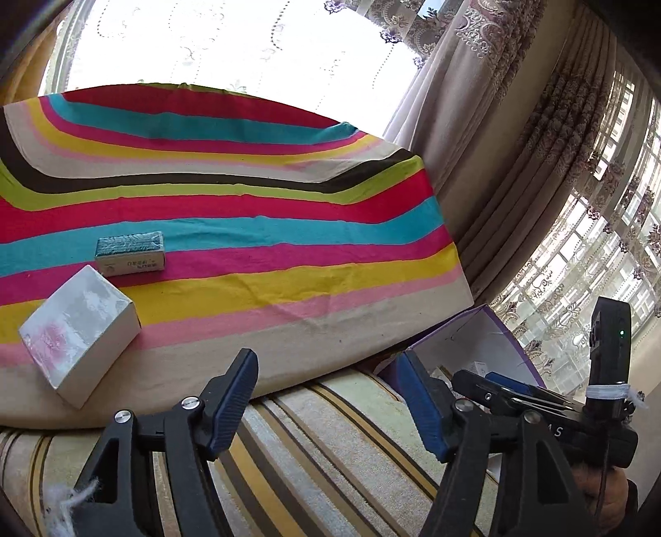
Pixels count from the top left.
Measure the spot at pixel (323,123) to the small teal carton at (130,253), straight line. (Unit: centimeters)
65.1 cm
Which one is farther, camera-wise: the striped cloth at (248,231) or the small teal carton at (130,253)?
the striped cloth
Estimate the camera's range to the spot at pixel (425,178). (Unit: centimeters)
49.7 cm
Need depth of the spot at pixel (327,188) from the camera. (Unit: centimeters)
52.6 cm
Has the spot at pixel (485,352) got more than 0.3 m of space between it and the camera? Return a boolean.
true
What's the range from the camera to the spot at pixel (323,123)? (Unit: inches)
24.6 in
